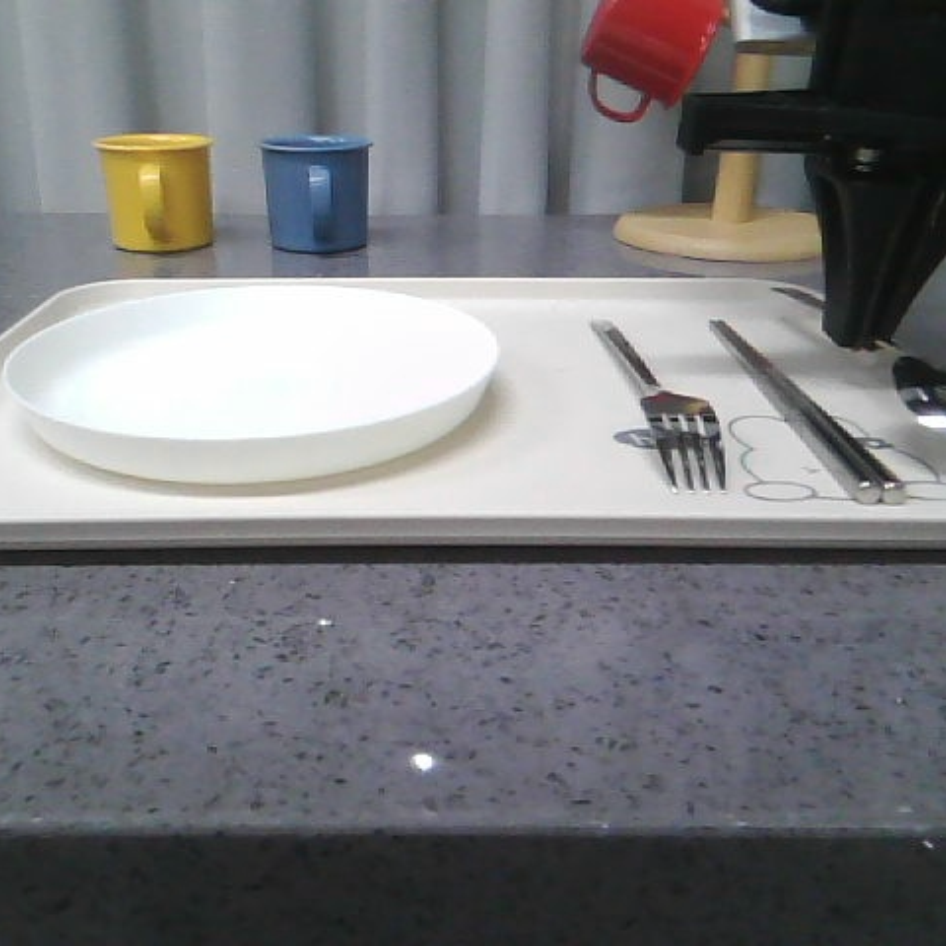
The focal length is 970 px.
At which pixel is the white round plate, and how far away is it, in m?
(127, 369), 0.413 m
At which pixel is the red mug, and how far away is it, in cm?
(657, 48), 60.5 cm
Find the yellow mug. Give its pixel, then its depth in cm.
(158, 186), 60.6 cm
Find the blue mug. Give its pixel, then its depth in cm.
(318, 186), 60.0 cm
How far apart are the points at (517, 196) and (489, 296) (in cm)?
29.2
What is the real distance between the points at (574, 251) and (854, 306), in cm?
45.7
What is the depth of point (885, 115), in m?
0.330
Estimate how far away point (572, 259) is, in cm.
81.1
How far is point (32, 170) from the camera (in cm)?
82.3
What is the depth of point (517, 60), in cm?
72.3
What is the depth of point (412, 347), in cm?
43.1
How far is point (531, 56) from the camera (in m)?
0.727
